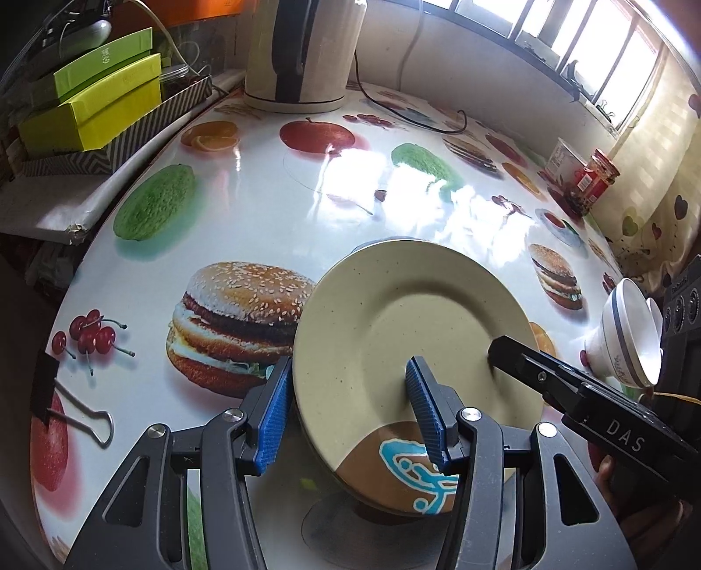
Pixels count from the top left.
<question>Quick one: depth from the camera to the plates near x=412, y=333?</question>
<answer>13.4 cm.</answer>
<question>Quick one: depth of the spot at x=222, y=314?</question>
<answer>14.4 cm.</answer>
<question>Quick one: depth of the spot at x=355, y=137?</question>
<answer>26.9 cm.</answer>
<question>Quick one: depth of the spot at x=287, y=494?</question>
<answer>10.4 cm.</answer>
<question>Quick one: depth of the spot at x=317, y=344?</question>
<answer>11.1 cm.</answer>
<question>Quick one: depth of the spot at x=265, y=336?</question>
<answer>14.3 cm.</answer>
